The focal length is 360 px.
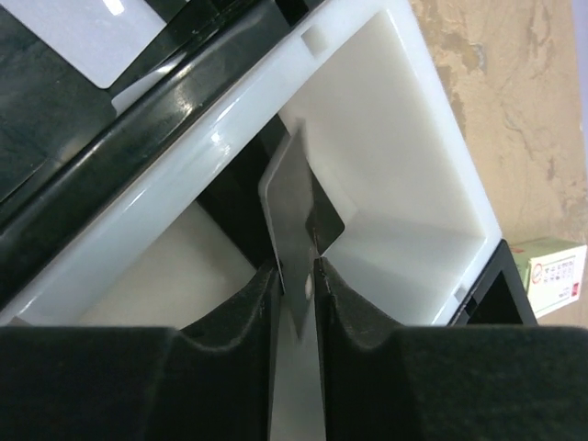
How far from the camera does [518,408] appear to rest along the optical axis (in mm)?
30

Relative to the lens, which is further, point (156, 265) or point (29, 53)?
point (156, 265)

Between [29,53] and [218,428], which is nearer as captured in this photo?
[218,428]

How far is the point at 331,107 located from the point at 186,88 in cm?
8.0

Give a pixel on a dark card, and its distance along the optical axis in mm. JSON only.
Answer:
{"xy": [237, 214], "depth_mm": 164}

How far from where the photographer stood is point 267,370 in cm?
8.2

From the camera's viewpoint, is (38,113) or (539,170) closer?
(38,113)

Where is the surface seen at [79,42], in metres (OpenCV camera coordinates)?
(-0.075, -0.062, 0.121)

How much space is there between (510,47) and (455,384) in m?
0.315

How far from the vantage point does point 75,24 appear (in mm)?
120

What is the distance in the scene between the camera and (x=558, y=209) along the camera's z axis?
1.196ft

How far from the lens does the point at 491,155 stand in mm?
280

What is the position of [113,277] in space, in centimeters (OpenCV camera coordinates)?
(-3.7, 1.0, 7.2)

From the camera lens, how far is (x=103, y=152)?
2.60 inches

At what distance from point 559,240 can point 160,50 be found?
14.66 inches

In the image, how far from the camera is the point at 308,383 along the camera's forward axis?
0.475 feet

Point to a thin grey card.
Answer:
(291, 207)

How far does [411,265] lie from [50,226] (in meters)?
0.133

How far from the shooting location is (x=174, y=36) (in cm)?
13.6
